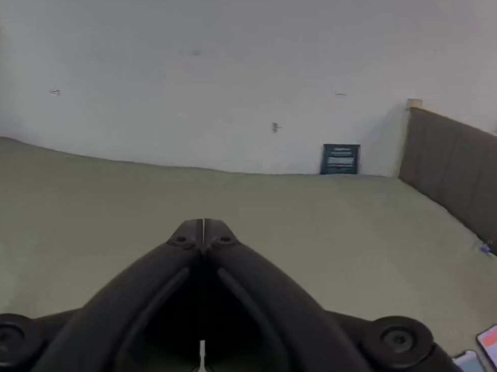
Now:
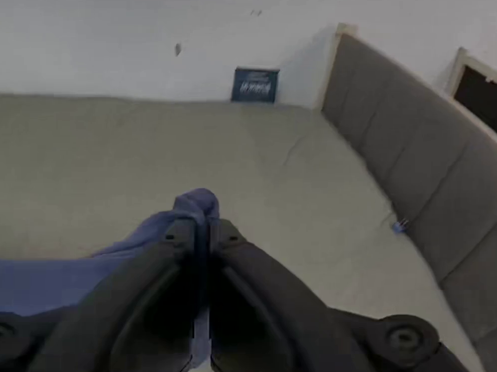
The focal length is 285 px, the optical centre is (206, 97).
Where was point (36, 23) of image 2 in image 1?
[141, 91]
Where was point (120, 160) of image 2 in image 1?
[235, 220]
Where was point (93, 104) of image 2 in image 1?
[188, 173]
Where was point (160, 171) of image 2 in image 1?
[275, 228]
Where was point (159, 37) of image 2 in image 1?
[257, 114]
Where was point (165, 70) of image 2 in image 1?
[259, 145]
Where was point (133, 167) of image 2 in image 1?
[249, 226]
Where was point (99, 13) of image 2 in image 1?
[204, 89]
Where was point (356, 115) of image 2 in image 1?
[433, 172]
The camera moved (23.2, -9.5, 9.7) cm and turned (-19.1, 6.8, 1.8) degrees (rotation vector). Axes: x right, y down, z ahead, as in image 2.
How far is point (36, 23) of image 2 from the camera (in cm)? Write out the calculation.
In image 1: (141, 91)
Lens distortion: too large to triangulate
Estimated depth: about 91.1 cm
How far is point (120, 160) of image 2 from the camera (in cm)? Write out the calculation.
In image 1: (235, 220)
Lens distortion: too large to triangulate
Estimated depth: about 76.5 cm
